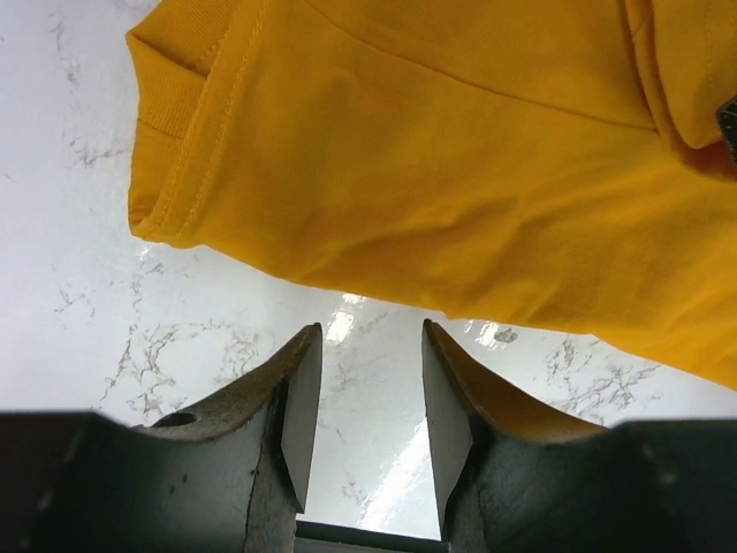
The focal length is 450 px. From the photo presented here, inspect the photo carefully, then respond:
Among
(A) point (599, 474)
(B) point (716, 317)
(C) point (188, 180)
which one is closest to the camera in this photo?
(A) point (599, 474)

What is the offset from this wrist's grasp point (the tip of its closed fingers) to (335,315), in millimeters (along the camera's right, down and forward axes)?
(-14, -3, 35)

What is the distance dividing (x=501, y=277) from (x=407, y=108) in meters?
0.07

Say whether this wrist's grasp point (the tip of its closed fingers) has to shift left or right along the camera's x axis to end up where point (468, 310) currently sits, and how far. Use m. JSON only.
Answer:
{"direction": "right", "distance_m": 0.035}

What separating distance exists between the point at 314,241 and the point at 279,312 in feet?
0.13

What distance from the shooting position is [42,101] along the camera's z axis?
134 mm

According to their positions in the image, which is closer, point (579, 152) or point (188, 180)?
point (188, 180)

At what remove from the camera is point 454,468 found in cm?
8.7

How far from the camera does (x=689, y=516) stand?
0.097 ft

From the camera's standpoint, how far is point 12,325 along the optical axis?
0.16 m

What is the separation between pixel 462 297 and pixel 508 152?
52 millimetres

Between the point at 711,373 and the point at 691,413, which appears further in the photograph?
the point at 691,413

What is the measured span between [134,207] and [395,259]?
0.283 ft

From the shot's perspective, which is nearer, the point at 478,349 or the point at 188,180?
the point at 188,180

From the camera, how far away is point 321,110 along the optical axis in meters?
0.13

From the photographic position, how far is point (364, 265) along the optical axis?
0.16 m

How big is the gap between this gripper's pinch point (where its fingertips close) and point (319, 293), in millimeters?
38

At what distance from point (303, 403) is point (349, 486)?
146 mm

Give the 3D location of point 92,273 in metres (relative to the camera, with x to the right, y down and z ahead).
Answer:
(-0.101, -0.002, 0.160)

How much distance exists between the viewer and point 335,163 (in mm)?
142

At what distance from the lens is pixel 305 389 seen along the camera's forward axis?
110 mm

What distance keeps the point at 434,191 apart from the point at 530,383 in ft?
0.39

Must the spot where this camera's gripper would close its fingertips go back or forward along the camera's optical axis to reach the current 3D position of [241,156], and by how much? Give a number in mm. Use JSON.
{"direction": "back", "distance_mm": 19}

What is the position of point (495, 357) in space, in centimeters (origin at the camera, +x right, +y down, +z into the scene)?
(5.6, 3.7, 20.8)

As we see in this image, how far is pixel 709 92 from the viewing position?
0.434 feet

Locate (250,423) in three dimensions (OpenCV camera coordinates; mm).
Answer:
(-19, 23, 70)

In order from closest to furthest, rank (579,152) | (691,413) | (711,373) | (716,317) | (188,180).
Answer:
(188,180), (579,152), (716,317), (711,373), (691,413)
